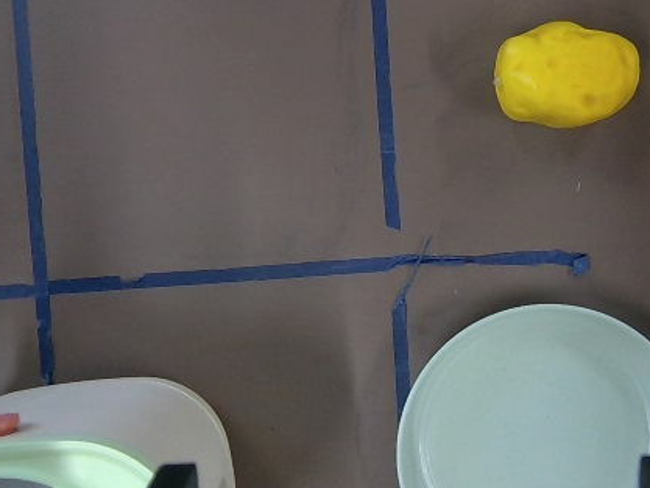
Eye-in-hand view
Could you estimate how far the surface at 103,91 is from the camera?
(A) 48.4 centimetres
(B) 72.9 centimetres
=> (A)
Could you work out the distance between the surface at 527,276 and the surface at 66,38?
(A) 23.3 centimetres
(B) 15.8 centimetres
(C) 34.4 centimetres
=> (C)
Estimate the camera's range to the surface at 66,38.
(A) 69.8 centimetres
(B) 48.2 centimetres
(C) 101.0 centimetres
(D) 33.3 centimetres
=> (B)
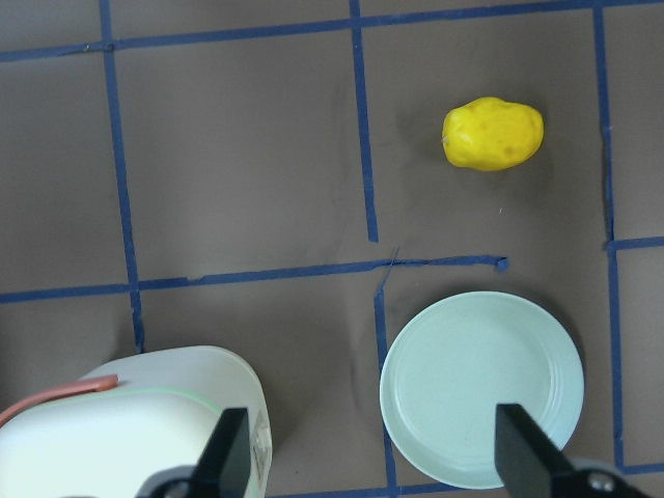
Could you estimate how far the surface at 146,425 is from the camera?
(A) 19.3 centimetres
(B) 30.8 centimetres
=> (B)
Could you work out the distance between the surface at 282,52 and the surface at 175,146?
(A) 13.6 centimetres
(B) 23.2 centimetres
=> (A)
Estimate the camera's range to the surface at 118,231.
(A) 47.2 centimetres
(B) 26.5 centimetres
=> (A)
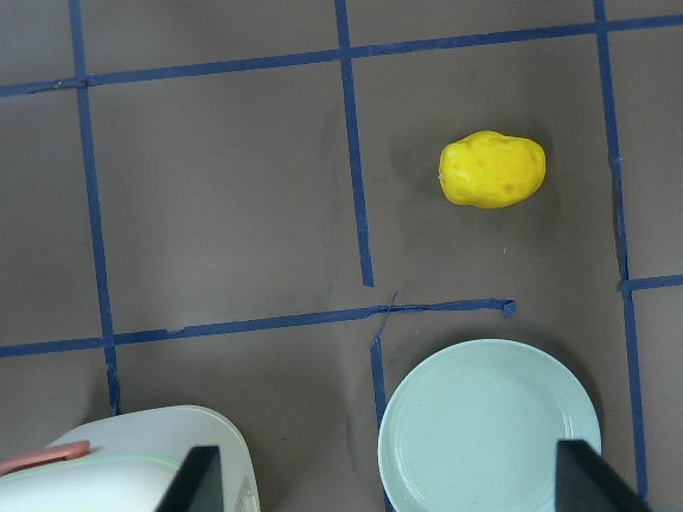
Could you estimate how far the surface at 665,208 is from the camera?
(A) 49.2 centimetres
(B) 23.3 centimetres
(C) 11.0 centimetres
=> (A)
Could you work out the distance between the surface at 633,289 and the surface at 16,313?
(A) 104.1 centimetres
(B) 194.6 centimetres
(C) 55.7 centimetres
=> (C)
Estimate the camera's range to the surface at 108,320.
(A) 49.7 centimetres
(B) 15.2 centimetres
(C) 27.5 centimetres
=> (A)
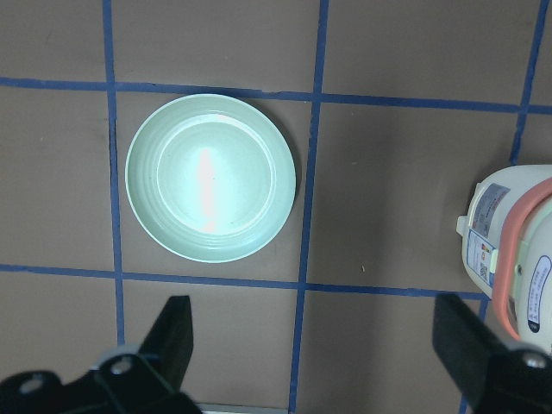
Could you estimate how far the surface at 323,260 is from the camera?
(A) 50.8 centimetres
(B) 23.8 centimetres
=> (A)
Could you work out the distance between the surface at 323,396 and the surface at 126,215?
(A) 57.6 centimetres
(B) 35.6 centimetres
=> (B)
Estimate the camera's range to the surface at 318,347.
(A) 53.3 centimetres
(B) 13.1 centimetres
(C) 26.5 centimetres
=> (A)
